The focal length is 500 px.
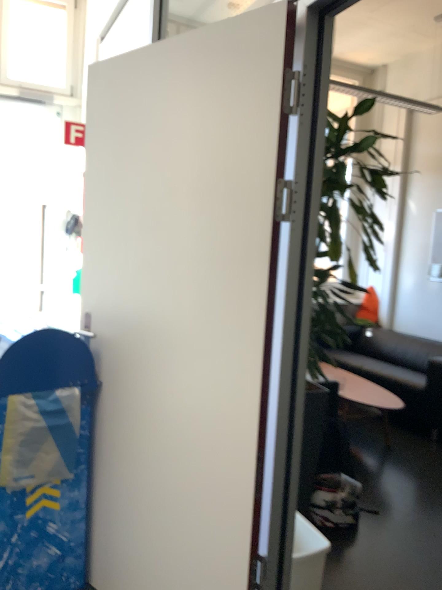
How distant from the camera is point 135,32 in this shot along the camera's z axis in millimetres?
3125

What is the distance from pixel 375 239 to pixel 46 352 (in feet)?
5.17

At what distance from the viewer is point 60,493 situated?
6.19 ft

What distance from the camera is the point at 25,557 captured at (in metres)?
1.84

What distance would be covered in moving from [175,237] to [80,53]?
3541 mm

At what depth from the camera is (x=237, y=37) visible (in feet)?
4.82

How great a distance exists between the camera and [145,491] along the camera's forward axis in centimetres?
179

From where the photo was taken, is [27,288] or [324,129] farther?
[27,288]

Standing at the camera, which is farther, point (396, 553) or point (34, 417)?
point (396, 553)

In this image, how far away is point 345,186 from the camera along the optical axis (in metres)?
2.23

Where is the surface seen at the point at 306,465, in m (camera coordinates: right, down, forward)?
(0.42, 0.87, 2.51)

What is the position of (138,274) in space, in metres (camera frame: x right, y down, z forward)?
(-0.30, -0.07, 1.79)

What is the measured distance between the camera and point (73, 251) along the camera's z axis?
180 inches

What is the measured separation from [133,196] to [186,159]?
284mm

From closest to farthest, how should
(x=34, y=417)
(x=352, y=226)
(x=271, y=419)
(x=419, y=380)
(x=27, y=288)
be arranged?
(x=271, y=419)
(x=34, y=417)
(x=352, y=226)
(x=419, y=380)
(x=27, y=288)

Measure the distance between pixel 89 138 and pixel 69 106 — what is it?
9.20 feet

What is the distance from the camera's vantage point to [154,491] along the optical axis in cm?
176

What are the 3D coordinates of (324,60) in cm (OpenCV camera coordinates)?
(30, -67, 144)

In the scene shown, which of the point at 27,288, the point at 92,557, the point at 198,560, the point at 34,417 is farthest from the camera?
the point at 27,288

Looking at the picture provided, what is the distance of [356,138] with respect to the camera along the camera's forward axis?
235 centimetres

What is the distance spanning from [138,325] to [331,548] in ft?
4.93

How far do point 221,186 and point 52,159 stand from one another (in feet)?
11.3

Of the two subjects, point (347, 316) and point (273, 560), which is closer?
point (273, 560)
